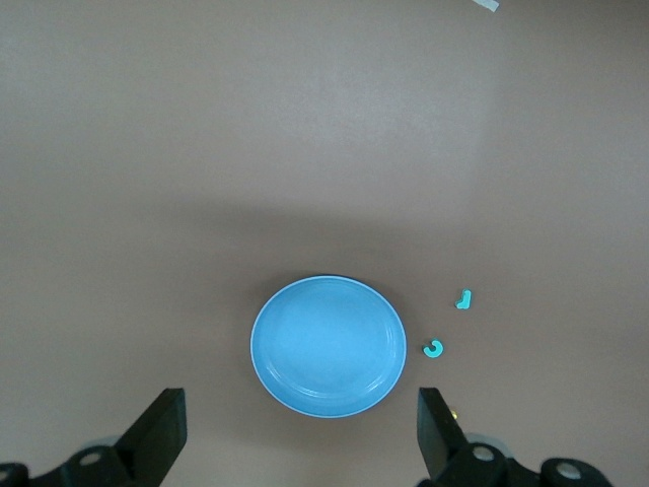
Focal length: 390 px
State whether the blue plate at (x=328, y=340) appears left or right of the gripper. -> right
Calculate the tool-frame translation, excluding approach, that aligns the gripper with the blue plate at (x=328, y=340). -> right by 10 millimetres, down by 90 millimetres
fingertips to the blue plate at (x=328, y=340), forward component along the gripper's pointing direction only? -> 346 millimetres
